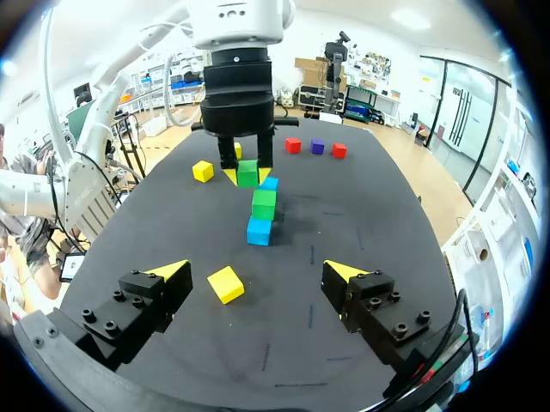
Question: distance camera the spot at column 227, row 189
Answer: 0.343 m

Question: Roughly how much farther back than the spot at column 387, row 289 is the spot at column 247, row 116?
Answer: 0.074 m

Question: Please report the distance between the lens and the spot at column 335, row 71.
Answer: 1.925 m

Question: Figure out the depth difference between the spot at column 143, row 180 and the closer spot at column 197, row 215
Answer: 0.073 m

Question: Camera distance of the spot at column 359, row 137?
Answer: 0.577 m

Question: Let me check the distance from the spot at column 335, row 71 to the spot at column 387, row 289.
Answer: 2.784 m

